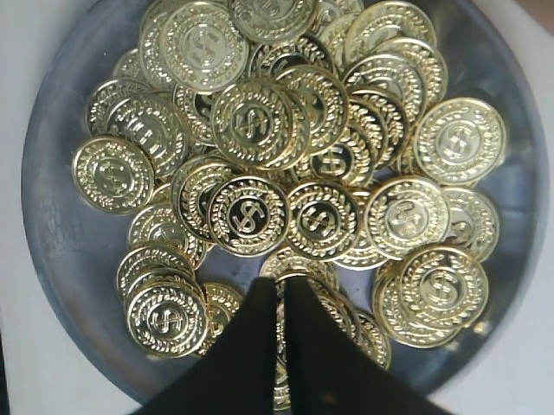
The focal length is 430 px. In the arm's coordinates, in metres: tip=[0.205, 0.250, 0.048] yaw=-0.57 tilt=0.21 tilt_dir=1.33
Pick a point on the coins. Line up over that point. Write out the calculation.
Coins: pixel (250, 215)
Where the gripper would land: (286, 255)
Error right in the picture ≈ -0.014 m
Error up in the picture ≈ 0.017 m
Picture right, in the arm's axes = (cos(yaw), sin(yaw)) = (cos(-0.57), sin(-0.57)) = (0.842, -0.540)
Picture up, in the arm's axes = (-sin(yaw), cos(yaw)) = (0.540, 0.842)
Move = error right × picture right + error up × picture up = -0.014 × (0.842, -0.540) + 0.017 × (0.540, 0.842) = (-0.003, 0.022) m
Goal = tip + move = (0.205, 0.250) + (-0.003, 0.022) = (0.202, 0.272) m
Distance to move = √((-0.003)² + 0.022²) = 0.022 m
Already lined up (within 0.02 m)? 0.022 ≥ 0.02, so no
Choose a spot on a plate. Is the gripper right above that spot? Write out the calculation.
Plate: pixel (70, 250)
Where the gripper would land: (286, 255)
Error right in the picture ≈ -0.087 m
Error up in the picture ≈ -0.001 m
Picture right, in the arm's axes = (cos(yaw), sin(yaw)) = (cos(-0.57), sin(-0.57)) = (0.842, -0.540)
Picture up, in the arm's axes = (-sin(yaw), cos(yaw)) = (0.540, 0.842)
Move = error right × picture right + error up × picture up = -0.087 × (0.842, -0.540) + (-0.001) × (0.540, 0.842) = (-0.074, 0.046) m
Goal = tip + move = (0.205, 0.250) + (-0.074, 0.046) = (0.131, 0.296) m
Distance to move = √((-0.074)² + 0.046²) = 0.087 m
Lined up (within 0.02 m)? 0.087 ≥ 0.02, so no
